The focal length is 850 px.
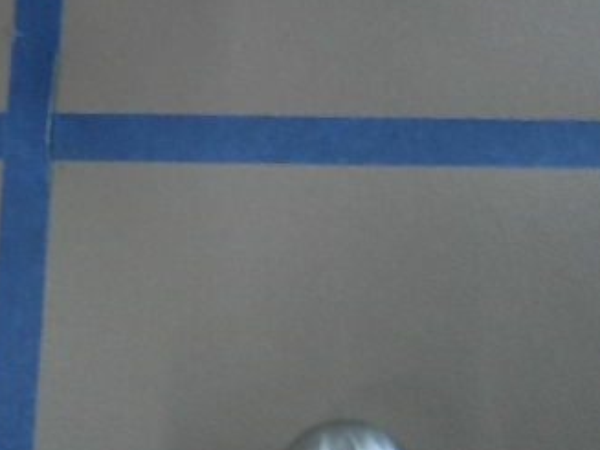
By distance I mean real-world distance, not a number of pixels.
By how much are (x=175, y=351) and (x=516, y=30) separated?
9.3 cm

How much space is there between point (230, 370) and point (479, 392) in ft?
0.155

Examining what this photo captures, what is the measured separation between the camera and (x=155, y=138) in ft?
0.554

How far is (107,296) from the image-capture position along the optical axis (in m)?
0.163

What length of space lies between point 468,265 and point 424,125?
0.029 metres

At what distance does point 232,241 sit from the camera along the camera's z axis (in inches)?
6.51

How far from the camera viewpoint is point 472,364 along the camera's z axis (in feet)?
0.532

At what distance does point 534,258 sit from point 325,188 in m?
0.043

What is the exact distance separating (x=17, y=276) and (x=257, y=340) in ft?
0.158

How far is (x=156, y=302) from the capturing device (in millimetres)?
163

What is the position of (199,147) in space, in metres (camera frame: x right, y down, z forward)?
(-0.020, -0.015, 0.169)

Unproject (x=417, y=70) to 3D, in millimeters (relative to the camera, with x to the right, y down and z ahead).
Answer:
(23, -31, 172)

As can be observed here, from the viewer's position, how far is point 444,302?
0.164 metres

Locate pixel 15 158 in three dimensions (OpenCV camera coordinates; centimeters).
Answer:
(-5.6, -1.3, 16.7)

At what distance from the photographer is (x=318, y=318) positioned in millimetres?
163

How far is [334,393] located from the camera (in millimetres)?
161

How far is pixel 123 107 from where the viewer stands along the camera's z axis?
0.557 feet

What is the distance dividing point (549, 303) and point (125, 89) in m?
0.093
